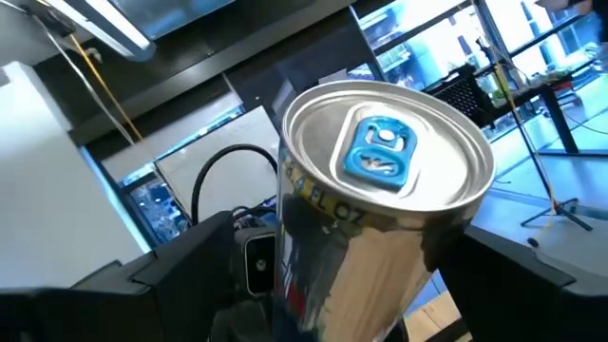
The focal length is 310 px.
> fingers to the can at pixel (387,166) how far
around 38 millimetres
